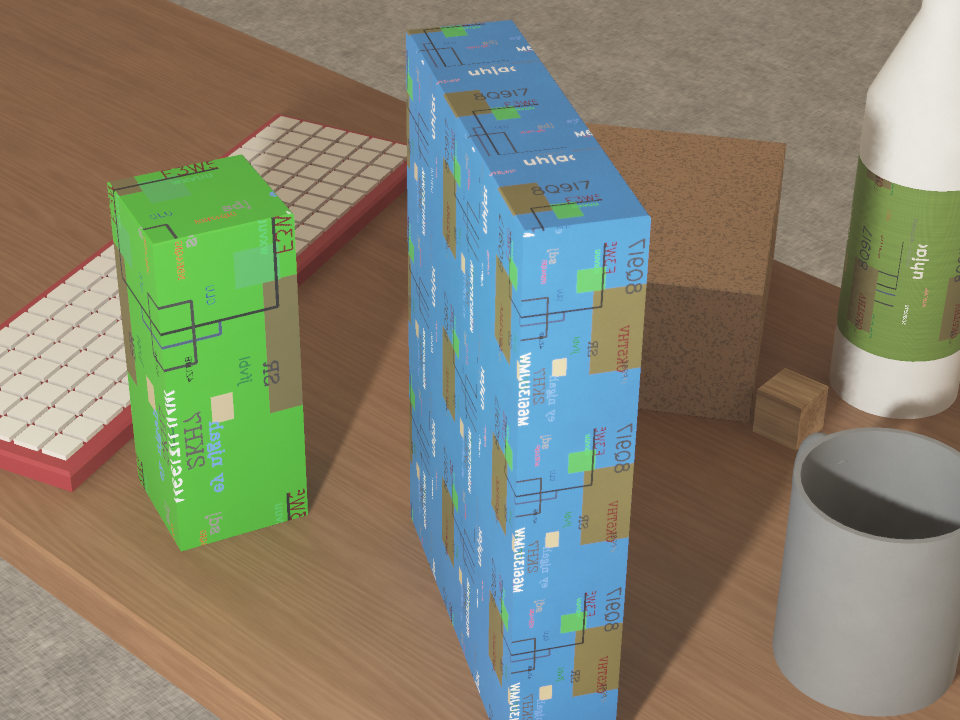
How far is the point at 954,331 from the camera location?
1093mm

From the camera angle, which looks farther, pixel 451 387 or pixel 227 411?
pixel 227 411

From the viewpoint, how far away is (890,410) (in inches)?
43.94

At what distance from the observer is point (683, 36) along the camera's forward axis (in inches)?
136.10

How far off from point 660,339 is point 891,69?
0.197 metres

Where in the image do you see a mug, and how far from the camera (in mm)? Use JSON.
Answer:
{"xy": [868, 589], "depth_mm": 872}

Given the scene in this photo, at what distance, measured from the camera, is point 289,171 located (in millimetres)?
1330

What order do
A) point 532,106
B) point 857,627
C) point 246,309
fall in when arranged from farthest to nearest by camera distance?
point 246,309 → point 857,627 → point 532,106

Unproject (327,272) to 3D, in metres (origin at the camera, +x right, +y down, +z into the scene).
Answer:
(-0.099, -0.057, 1.250)

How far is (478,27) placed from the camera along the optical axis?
2.899 ft

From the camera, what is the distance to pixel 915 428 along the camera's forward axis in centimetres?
111.0

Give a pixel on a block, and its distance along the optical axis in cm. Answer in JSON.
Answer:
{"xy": [790, 408], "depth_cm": 108.0}

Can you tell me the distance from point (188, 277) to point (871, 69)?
260.3 cm

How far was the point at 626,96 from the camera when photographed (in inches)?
127.78

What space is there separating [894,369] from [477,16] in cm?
251.4

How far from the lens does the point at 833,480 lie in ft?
3.076

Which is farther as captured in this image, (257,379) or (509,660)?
(257,379)

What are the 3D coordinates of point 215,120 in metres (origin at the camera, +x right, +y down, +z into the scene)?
(-0.197, -0.179, 1.433)

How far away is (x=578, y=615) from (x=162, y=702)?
125.3 cm
